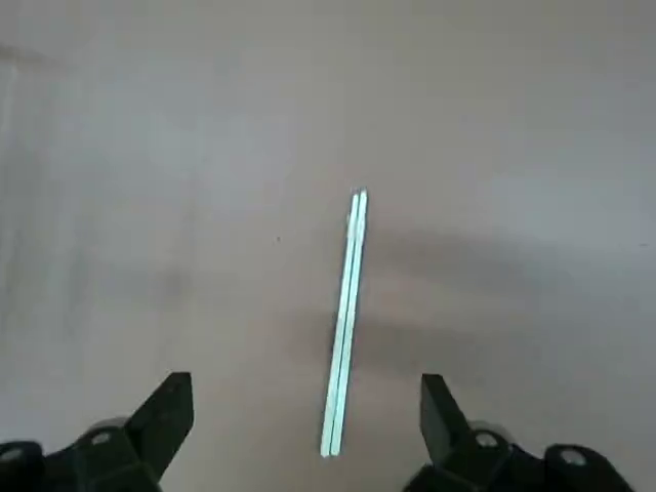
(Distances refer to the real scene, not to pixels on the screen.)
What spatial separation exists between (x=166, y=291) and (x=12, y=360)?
0.487 ft

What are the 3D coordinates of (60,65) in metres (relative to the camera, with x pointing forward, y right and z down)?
(0.317, -0.216, -0.150)

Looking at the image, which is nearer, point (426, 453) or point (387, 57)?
point (387, 57)

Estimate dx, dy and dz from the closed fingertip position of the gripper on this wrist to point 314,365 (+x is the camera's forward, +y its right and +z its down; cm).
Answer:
(17.8, -0.5, 4.5)

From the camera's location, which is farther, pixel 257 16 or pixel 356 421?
pixel 356 421

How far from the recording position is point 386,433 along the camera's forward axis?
338 millimetres

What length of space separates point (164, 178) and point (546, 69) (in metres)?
0.318

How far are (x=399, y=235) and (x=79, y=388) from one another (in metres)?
0.303

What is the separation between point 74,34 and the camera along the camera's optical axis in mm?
315

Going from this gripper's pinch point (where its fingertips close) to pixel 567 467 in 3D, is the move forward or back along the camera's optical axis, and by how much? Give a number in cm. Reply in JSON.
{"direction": "back", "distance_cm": 7.0}

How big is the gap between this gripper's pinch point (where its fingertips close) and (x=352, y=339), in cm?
17.9

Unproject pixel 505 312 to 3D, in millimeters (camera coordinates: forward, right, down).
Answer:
(328, 146, 50)

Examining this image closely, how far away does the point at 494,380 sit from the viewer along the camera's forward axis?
1.092ft

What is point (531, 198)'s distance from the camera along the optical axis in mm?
320

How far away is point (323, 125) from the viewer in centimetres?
31.8

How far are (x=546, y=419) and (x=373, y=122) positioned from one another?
28.8 centimetres

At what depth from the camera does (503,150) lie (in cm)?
31.7

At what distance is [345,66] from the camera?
31.4cm

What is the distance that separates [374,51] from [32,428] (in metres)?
0.430

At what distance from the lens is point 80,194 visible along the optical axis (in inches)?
12.81

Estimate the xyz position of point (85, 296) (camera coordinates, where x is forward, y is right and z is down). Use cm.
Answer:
(33.3, -20.6, 3.8)

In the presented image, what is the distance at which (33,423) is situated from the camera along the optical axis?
0.343 meters

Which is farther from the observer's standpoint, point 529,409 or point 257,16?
point 529,409

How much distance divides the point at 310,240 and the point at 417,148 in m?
0.114

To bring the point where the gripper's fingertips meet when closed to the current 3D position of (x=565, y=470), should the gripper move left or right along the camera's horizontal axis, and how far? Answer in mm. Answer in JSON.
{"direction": "right", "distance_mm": 59}
